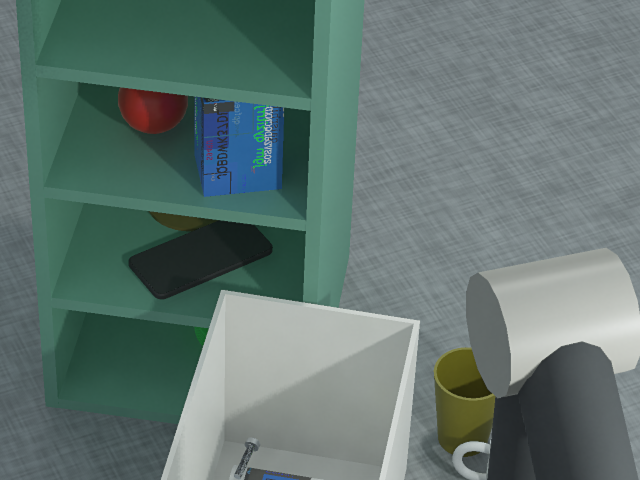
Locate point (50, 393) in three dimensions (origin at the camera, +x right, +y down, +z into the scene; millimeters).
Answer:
(-287, 164, 2360)

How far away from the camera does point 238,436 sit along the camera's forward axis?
7.661 feet

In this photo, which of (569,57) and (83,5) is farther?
(569,57)

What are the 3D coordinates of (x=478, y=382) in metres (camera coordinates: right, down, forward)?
(0.168, 0.151, 2.343)

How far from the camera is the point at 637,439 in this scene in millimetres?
2370

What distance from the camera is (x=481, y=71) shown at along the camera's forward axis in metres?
2.82

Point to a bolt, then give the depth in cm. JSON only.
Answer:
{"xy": [246, 457], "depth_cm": 225.7}

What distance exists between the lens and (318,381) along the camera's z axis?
88.81 inches

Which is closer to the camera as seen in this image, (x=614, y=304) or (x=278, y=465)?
(x=614, y=304)

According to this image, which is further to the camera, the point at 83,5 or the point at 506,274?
the point at 83,5

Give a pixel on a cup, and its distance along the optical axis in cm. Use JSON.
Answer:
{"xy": [461, 401], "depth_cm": 227.1}

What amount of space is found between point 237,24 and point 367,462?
50.5 cm

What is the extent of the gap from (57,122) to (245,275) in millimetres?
262

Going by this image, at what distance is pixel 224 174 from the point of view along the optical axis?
7.021ft

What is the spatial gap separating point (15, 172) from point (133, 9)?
0.58 metres

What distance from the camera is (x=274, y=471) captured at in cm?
231.5

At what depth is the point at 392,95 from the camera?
9.128 ft

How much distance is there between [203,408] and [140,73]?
1.129ft

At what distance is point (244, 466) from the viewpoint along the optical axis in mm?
2252
